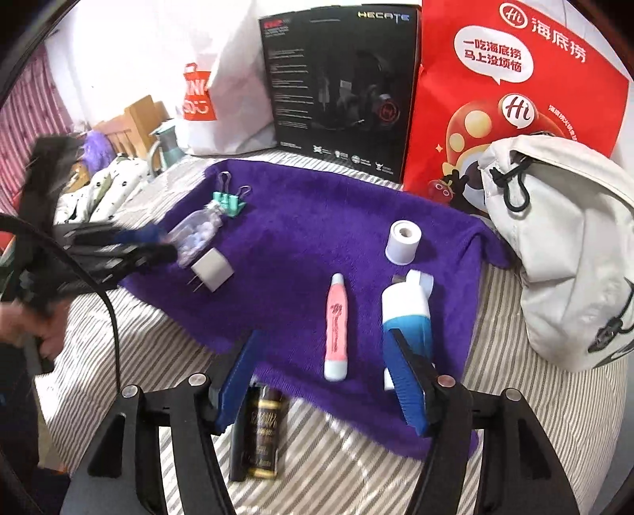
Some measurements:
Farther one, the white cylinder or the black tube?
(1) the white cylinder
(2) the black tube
1
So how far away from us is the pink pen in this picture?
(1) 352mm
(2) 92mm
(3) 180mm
3
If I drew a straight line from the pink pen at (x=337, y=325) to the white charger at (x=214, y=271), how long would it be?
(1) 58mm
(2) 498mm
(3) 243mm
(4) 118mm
4
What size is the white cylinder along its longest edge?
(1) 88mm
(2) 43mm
2
